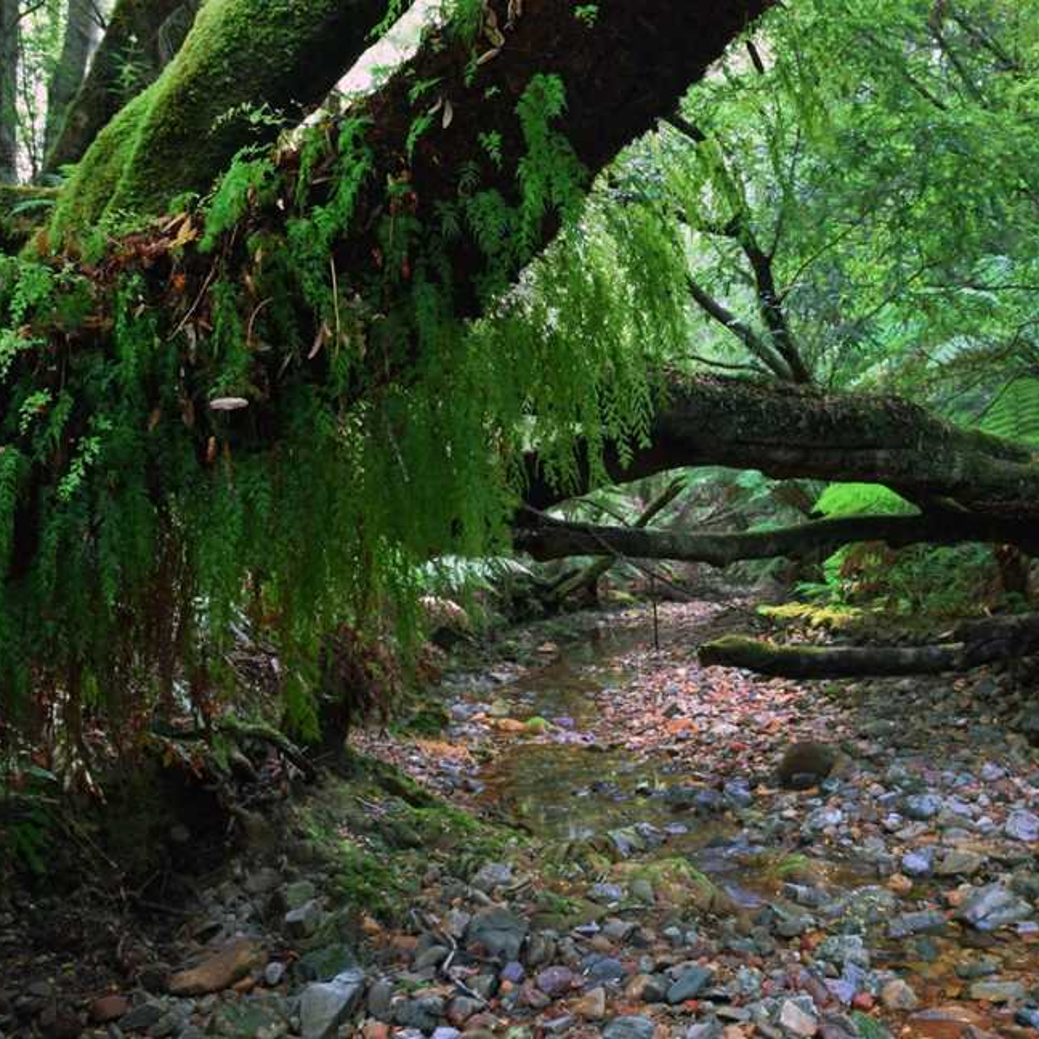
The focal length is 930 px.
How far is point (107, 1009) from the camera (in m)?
2.832
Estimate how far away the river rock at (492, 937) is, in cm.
348.2
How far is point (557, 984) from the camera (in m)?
3.225
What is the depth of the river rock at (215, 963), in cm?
310.2
